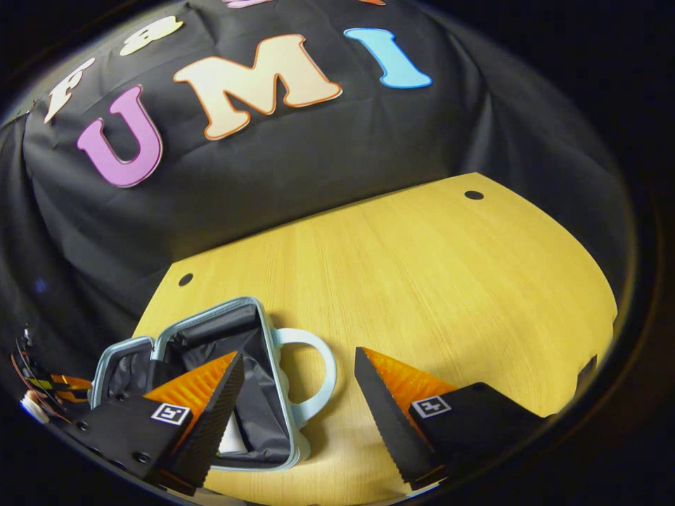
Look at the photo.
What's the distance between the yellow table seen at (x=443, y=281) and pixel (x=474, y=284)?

Somewhere around 6.0 centimetres.

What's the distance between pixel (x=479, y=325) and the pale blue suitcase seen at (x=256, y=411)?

Somewhere around 35.1 centimetres.

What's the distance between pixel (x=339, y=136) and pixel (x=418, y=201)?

Somewhere around 29.0 centimetres.

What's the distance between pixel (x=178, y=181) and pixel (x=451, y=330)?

Somewhere around 70.0 centimetres.

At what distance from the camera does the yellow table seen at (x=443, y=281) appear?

36.8 centimetres from the camera.

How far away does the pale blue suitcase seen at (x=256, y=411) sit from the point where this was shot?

Maybe 21.8 centimetres.

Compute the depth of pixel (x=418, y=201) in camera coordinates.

Somewhere near 60.1 centimetres.

